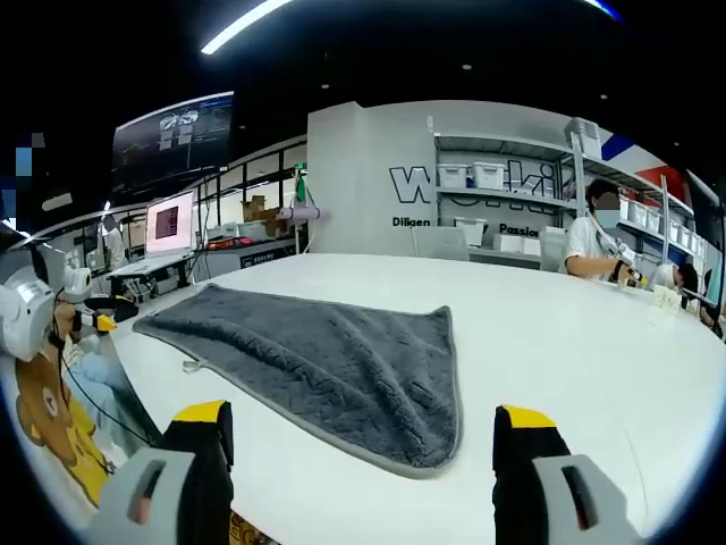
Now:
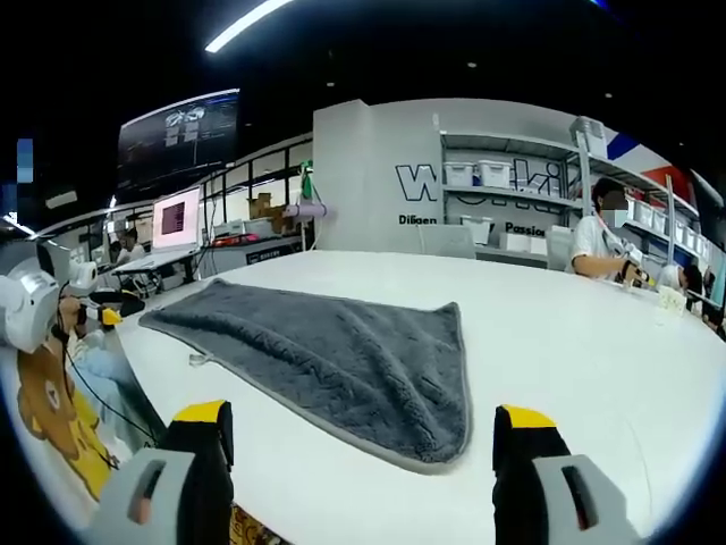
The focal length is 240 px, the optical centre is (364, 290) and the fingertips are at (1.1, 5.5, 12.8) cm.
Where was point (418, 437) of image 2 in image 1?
[408, 443]
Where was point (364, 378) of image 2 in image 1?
[355, 384]
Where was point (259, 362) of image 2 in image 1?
[251, 368]
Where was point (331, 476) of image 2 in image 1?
[323, 481]
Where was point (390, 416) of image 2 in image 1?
[381, 421]
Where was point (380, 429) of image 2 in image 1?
[371, 434]
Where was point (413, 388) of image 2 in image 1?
[403, 394]
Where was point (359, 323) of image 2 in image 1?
[350, 327]
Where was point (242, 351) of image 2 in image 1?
[234, 357]
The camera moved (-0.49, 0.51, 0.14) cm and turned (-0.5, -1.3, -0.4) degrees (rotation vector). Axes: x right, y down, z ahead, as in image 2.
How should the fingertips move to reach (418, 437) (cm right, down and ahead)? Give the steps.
Same point in image 1: (408, 443)
Lens distortion: too large to triangulate
Depth ≈ 17.1 cm
Right of the camera ≈ 4.5 cm
Down from the camera ≈ 12.3 cm
Offset = (right, down, depth) − fingertips = (4.5, 12.3, 17.1) − (1.1, 5.5, 12.8) = (3.4, 6.8, 4.3) cm
Would closing now pinch that exact spot? no
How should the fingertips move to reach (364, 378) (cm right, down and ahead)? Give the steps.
Same point in image 1: (355, 384)
Lens distortion: small
Without the rotation = (355, 384) rotated by (0.5, 1.3, 0.4) degrees = (360, 381)
Disparity in x = 360 − 364 = -4 px, too small to triangulate
Depth ≈ 25.6 cm
Right of the camera ≈ 0.0 cm
Down from the camera ≈ 9.8 cm
Offset = (right, down, depth) − fingertips = (0.0, 9.8, 25.6) − (1.1, 5.5, 12.8) = (-1.1, 4.3, 12.8) cm
Would closing now pinch that exact spot? no
